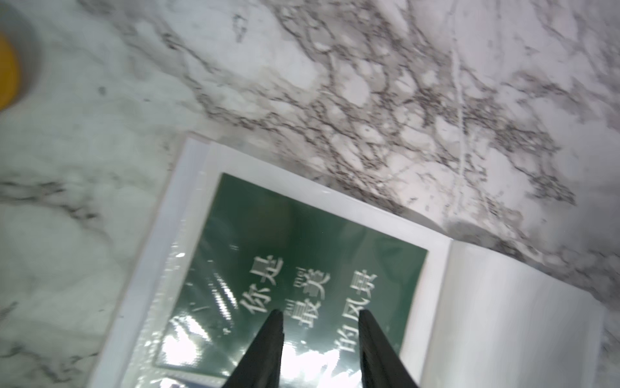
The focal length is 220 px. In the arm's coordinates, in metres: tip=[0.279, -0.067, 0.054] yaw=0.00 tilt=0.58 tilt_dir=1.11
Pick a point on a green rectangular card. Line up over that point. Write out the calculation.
Green rectangular card: pixel (281, 255)
Where the gripper would land: (300, 291)
Offset right in the picture ≈ -0.012 m
Offset up in the picture ≈ 0.020 m
Picture right, in the arm's axes = (cos(yaw), sin(yaw)) = (cos(0.00), sin(0.00)) = (1.000, 0.000)
Picture up, in the arm's axes = (-sin(yaw), cos(yaw)) = (0.000, 1.000)
Move = offset right × picture right + offset up × picture up = -0.012 × (1.000, 0.000) + 0.020 × (0.000, 1.000) = (-0.012, 0.020) m
Goal = tip + move = (0.279, -0.067) + (-0.012, 0.020) = (0.267, -0.047) m
Length of the move = √((-0.012)² + 0.020²) = 0.023 m
Lined up before moving (within 0.02 m)? 0.023 ≥ 0.02, so no
